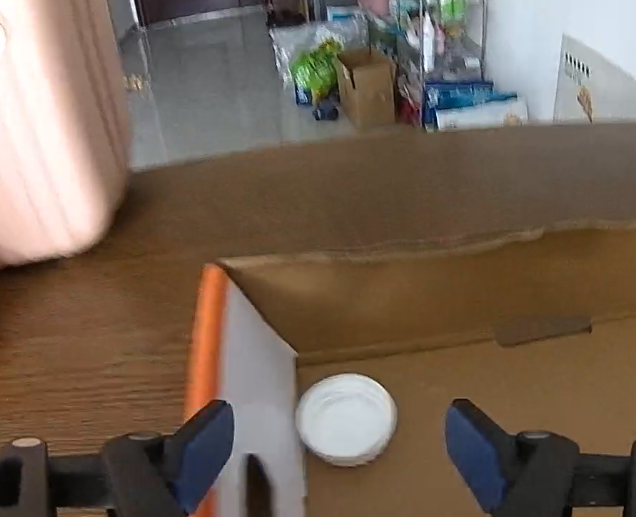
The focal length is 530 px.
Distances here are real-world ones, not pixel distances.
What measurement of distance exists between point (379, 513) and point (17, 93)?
0.292 meters

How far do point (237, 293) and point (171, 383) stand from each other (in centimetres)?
7.6

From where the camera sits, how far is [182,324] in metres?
0.296

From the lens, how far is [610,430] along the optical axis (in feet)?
0.693

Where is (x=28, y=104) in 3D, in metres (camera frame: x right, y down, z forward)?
(-0.171, -0.092, 0.273)

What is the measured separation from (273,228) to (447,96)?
154.6 cm

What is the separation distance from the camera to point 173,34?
150.09 inches

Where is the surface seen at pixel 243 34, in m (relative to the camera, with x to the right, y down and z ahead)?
(-0.544, -1.599, 3.561)

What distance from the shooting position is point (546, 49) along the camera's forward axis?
135.7 cm

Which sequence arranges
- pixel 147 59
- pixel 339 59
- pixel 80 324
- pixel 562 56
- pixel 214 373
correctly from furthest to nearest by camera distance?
pixel 147 59 > pixel 339 59 > pixel 562 56 > pixel 80 324 > pixel 214 373

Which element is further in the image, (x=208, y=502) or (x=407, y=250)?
(x=407, y=250)

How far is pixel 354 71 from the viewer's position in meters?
1.994

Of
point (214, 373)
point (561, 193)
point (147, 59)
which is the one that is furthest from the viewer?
point (147, 59)

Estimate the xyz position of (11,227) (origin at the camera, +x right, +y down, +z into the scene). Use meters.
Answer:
(-0.209, -0.023, 0.321)

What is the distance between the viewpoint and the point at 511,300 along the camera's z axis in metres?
0.248

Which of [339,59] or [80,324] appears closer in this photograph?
[80,324]

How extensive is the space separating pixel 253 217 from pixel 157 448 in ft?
0.922

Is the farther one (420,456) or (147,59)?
(147,59)

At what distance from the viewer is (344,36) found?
2377mm

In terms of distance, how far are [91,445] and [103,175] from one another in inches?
6.98

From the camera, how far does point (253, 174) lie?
420 mm

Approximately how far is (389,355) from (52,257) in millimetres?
256

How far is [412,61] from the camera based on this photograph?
191.0 centimetres
